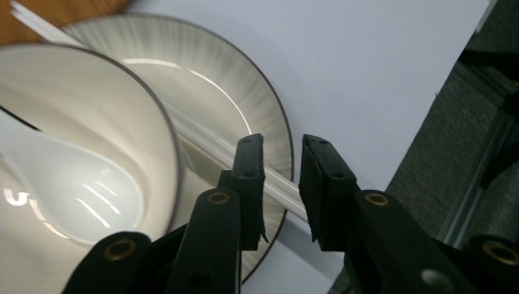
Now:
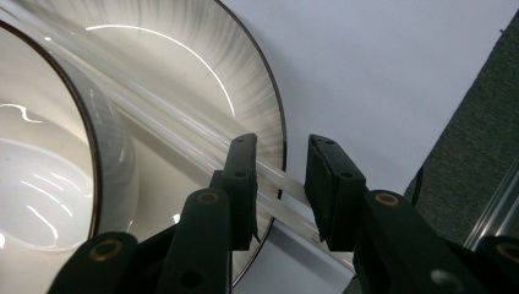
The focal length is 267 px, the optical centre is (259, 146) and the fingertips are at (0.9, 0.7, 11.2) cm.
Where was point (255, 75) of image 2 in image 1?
[271, 109]
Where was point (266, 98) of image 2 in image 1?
[278, 128]
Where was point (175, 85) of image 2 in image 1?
[203, 113]
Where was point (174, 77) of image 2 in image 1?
[203, 107]
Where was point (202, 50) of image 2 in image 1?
[228, 88]
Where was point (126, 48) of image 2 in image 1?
[164, 80]
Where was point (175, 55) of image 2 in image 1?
[204, 91]
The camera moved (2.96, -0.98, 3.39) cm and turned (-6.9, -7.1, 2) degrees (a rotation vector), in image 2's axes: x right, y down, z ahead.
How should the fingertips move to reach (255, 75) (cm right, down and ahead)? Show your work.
Same point in image 1: (271, 109)
Lens distortion: small
Without the rotation = (271, 109) rotated by (6.9, 7.1, -2) degrees = (303, 74)
Disparity in x = 303 - 255 = 48 px
Pixels from centre = 303 - 259 = 44 px
Depth = (focal length * move right - pixels from centre * move ahead) / disparity = (267 * 2.96 - 44 * 3.39) / 48 = (790.32 - 149.16) / 48 = 641.16 / 48 = 13.4 cm
Right of the camera = (x - centre x) * depth / focal length = (255 - 259) * 13.4 / 267 = -0.2 cm
Down from the camera = (y - centre y) * depth / focal length = (75 - 146) * 13.4 / 267 = -3.6 cm
Offset = (right, down, depth) - fingertips = (-0.2, -3.6, 13.4) - (0.9, 0.7, 11.2) = (-1.1, -4.3, 2.2) cm
If I closed now, would that point be between the fingertips? no
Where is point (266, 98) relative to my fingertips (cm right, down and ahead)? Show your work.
Same point in image 1: (278, 128)
Lens distortion: small
Without the rotation = (278, 128) rotated by (6.9, 7.1, -2) degrees = (311, 93)
Disparity in x = 311 - 266 = 45 px
Pixels from centre = 311 - 259 = 52 px
Depth = (focal length * move right - pixels from centre * move ahead) / disparity = (267 * 2.96 - 52 * 3.39) / 45 = (790.32 - 176.28) / 45 = 614.04 / 45 = 13.6 cm
Right of the camera = (x - centre x) * depth / focal length = (266 - 259) * 13.6 / 267 = 0.4 cm
Down from the camera = (y - centre y) * depth / focal length = (98 - 146) * 13.6 / 267 = -2.4 cm
Offset = (right, down, depth) - fingertips = (0.4, -2.4, 13.6) - (0.9, 0.7, 11.2) = (-0.5, -3.1, 2.4) cm
If I closed now, would that point be between the fingertips? no
